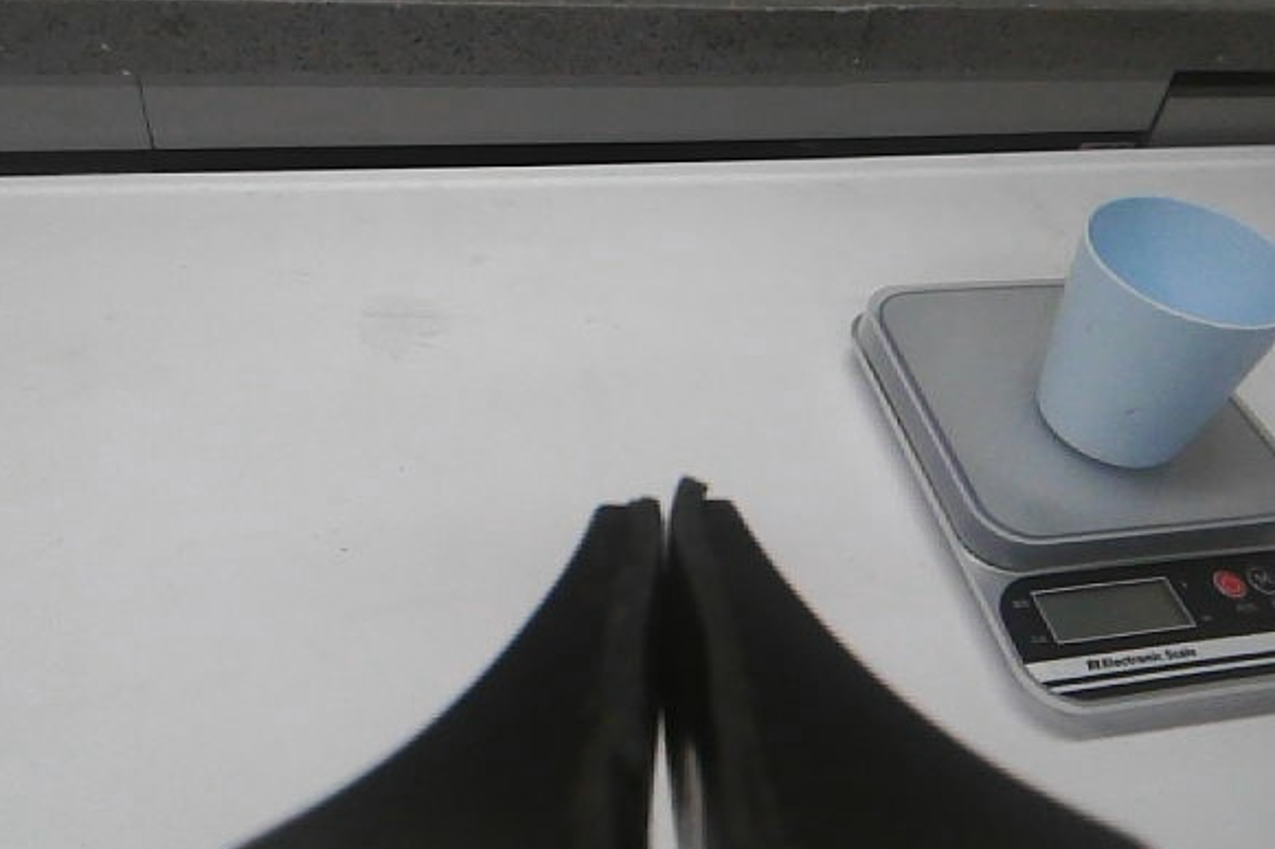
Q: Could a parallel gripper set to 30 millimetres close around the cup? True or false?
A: false
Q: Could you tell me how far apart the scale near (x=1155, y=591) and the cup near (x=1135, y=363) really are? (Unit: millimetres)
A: around 85 millimetres
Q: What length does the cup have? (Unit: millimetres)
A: around 100 millimetres
